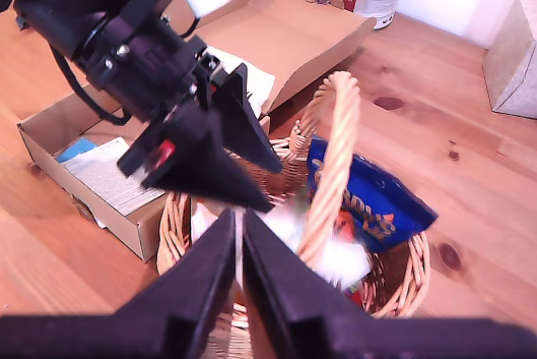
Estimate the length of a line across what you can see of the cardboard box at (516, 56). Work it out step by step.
Actual size ~ 15.8 cm
Opposite edges: (516, 0), (516, 115)
Size in the image = 115 - 0 = 115 px
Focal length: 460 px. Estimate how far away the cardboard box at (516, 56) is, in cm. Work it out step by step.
Depth = focal length * actual size / size in the image = 460 * 15.8 / 115 = 63.2 cm
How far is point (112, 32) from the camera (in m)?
0.271
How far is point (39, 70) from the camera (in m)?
0.677
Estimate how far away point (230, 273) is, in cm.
10.8
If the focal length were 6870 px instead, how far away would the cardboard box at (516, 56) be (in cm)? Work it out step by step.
Depth = focal length * actual size / size in the image = 6870 * 15.8 / 115 = 943.9 cm
